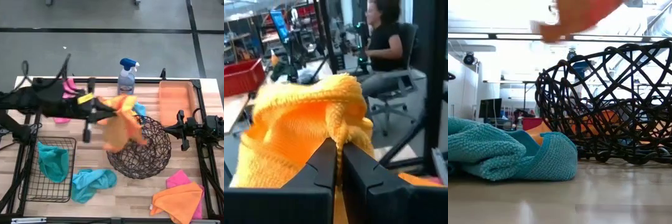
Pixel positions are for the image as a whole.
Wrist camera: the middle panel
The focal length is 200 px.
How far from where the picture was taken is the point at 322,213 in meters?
0.035

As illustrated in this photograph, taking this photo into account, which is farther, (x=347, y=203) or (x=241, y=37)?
(x=241, y=37)

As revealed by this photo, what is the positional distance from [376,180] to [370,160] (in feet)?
0.051

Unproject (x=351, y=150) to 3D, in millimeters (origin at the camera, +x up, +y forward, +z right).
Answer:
(-17, 88, 7)

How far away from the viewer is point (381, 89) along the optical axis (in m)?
2.105

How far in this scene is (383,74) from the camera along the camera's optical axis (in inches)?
81.67

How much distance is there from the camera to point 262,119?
0.438 feet

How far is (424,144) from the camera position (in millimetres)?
665

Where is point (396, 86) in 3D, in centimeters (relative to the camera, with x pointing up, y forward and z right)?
(26.0, 208.4, 60.5)

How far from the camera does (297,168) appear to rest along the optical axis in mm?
120

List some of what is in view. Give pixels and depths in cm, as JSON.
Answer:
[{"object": "orange-yellow towel", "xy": [333, 127], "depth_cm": 10.7}]

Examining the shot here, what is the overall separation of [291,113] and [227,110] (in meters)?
1.677

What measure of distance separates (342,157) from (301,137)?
4.3cm

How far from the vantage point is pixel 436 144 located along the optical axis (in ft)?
2.127

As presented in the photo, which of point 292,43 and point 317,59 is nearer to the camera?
point 292,43

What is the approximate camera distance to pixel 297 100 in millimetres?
121

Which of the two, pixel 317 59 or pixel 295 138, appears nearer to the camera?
pixel 295 138

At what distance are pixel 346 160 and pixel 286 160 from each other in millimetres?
54
